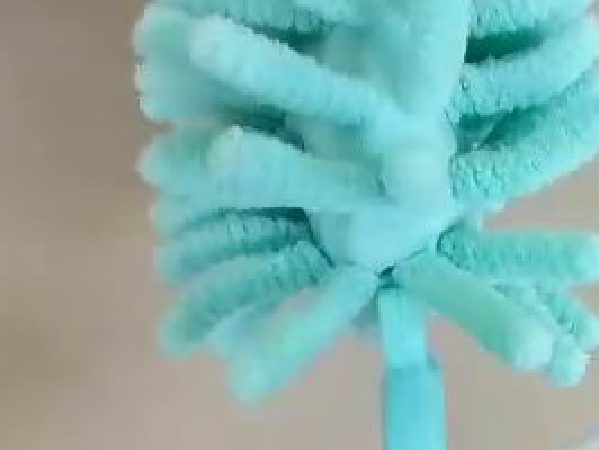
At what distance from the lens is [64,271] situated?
268 mm

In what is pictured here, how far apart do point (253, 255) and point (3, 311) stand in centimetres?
17.2

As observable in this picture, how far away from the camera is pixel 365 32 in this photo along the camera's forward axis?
108mm

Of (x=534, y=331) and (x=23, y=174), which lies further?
(x=23, y=174)

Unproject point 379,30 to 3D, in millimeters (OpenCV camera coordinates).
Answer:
(10, -26, 107)

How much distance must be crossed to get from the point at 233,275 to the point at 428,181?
32 mm

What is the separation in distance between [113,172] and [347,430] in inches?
5.70

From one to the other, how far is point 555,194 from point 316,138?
244mm

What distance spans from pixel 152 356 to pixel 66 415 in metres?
0.038

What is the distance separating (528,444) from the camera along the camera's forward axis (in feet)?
1.217

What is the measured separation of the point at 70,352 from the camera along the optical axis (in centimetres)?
27.6

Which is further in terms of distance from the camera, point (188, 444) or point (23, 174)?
point (188, 444)

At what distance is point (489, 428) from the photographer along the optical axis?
359 mm

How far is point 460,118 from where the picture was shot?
11.7 centimetres

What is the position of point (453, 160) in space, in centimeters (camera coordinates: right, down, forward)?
(2.2, -0.9, 11.4)

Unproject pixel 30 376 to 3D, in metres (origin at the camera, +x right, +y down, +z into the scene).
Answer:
(-0.095, 0.051, 0.273)

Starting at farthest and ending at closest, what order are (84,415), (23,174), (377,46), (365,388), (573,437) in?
(573,437)
(365,388)
(84,415)
(23,174)
(377,46)

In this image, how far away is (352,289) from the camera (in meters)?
0.116

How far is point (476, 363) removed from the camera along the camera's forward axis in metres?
0.345

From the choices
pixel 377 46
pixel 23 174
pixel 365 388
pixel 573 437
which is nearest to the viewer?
pixel 377 46

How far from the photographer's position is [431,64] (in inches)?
4.17

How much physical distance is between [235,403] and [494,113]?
8.40 inches
